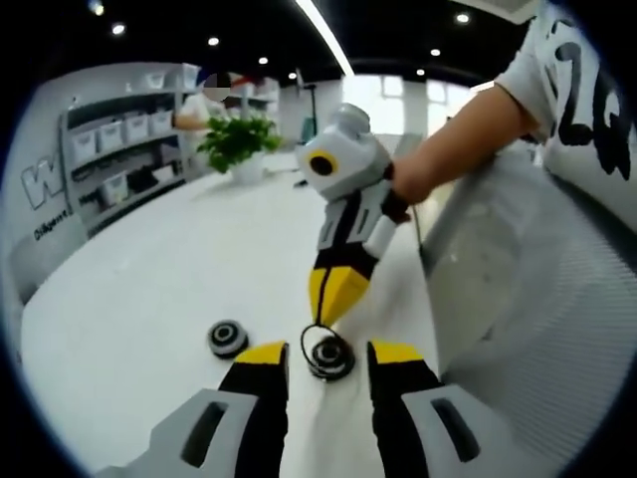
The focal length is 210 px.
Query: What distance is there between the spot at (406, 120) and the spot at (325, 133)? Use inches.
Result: 189 in.
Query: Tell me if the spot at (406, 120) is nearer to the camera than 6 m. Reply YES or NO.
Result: YES.
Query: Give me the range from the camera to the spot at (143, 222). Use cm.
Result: 55 cm.
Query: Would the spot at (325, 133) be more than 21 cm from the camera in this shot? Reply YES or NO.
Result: NO.
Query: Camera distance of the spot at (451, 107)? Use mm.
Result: 3331 mm.
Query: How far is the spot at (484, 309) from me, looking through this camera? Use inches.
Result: 7 in.
